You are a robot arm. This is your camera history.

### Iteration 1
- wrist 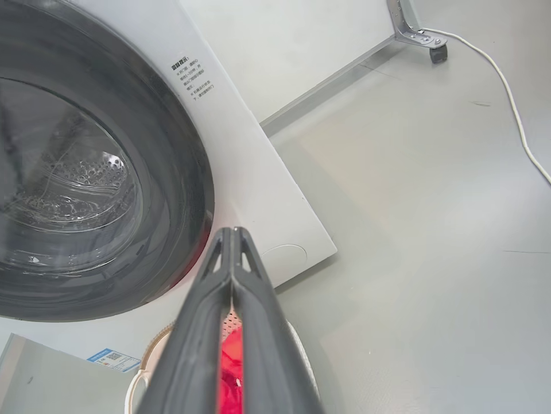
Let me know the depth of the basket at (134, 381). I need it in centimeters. It's about 45.3 centimetres away.
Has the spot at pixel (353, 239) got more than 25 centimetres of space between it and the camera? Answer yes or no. Yes.
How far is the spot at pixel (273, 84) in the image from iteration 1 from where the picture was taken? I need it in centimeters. About 95.9 centimetres from the camera.
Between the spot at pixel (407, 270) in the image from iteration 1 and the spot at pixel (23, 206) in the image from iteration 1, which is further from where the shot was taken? The spot at pixel (407, 270) in the image from iteration 1 sits farther back.

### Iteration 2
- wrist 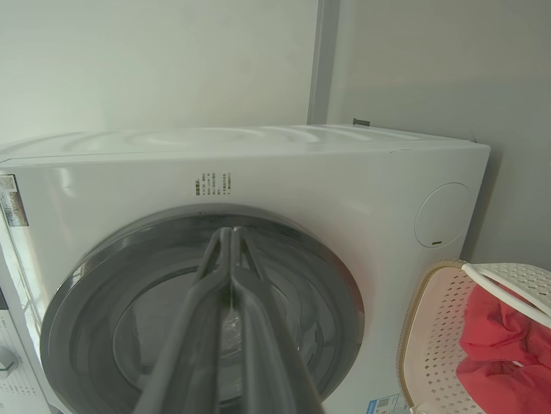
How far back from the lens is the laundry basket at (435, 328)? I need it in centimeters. That's 48.3 centimetres.
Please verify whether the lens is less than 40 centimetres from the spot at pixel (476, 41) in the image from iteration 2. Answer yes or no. No.
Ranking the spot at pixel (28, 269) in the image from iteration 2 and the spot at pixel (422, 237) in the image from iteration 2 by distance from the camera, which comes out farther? Looks like the spot at pixel (422, 237) in the image from iteration 2.
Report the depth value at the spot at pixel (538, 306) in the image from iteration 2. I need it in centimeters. About 31.0 centimetres.
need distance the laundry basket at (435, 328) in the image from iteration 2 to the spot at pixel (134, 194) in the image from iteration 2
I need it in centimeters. Straight line: 52.0 centimetres.
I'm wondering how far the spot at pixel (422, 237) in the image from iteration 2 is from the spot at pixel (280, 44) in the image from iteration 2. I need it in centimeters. 70.3 centimetres
